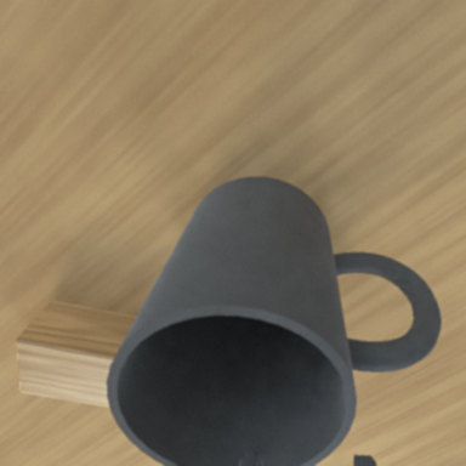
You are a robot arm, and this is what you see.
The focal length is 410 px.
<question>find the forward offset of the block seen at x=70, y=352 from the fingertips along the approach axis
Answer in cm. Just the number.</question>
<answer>7.8</answer>
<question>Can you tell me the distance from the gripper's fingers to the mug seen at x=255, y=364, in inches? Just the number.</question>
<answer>2.9</answer>
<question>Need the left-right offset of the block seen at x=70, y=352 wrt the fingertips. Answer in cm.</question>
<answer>11.6 to the left</answer>
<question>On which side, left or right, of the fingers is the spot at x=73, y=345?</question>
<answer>left</answer>
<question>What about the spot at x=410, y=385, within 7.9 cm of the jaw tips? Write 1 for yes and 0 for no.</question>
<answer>0</answer>
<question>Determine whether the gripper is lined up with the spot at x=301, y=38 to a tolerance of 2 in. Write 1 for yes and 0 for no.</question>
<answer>0</answer>
